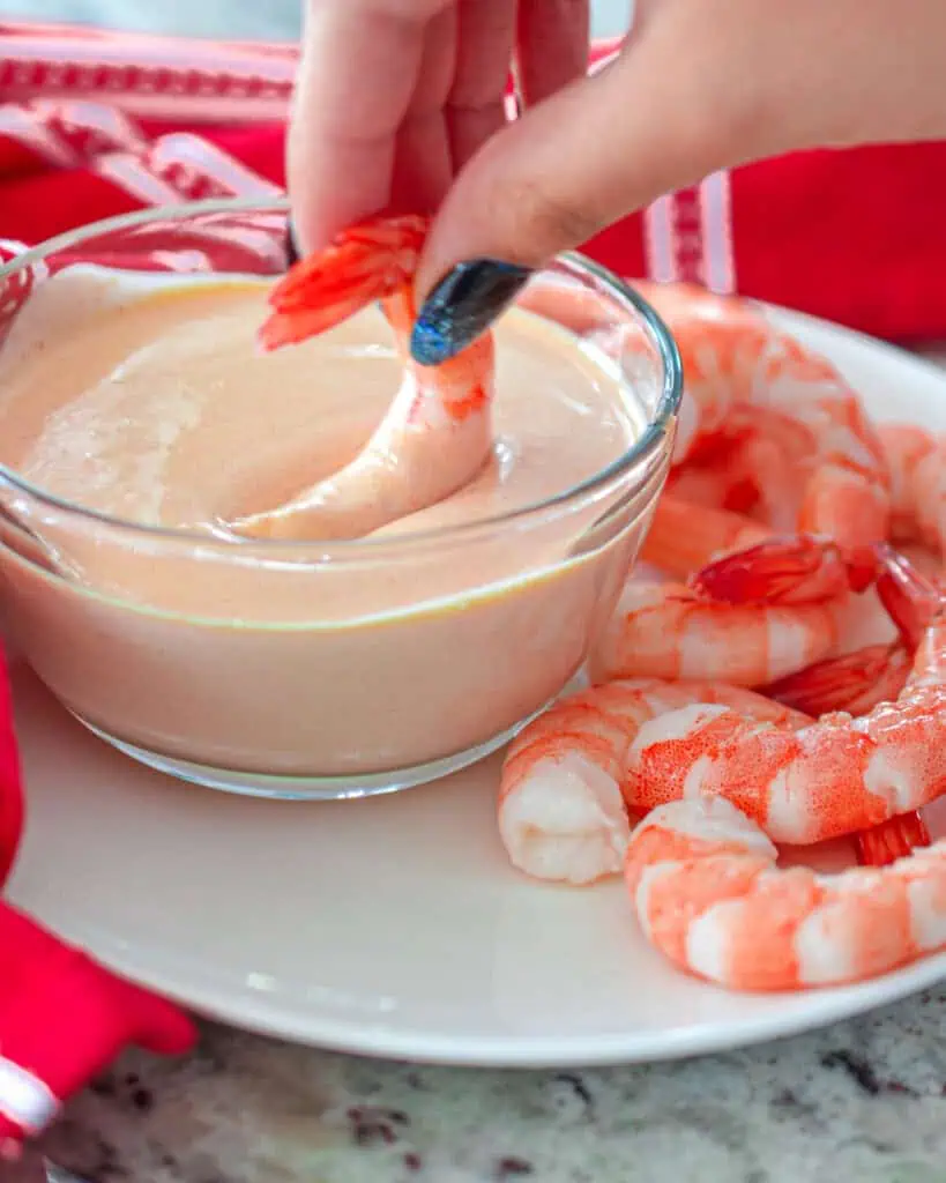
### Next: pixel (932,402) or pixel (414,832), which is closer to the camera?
pixel (414,832)

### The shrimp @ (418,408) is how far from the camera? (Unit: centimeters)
roughly 34.6 cm

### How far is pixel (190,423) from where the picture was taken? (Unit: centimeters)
roughly 36.0 cm

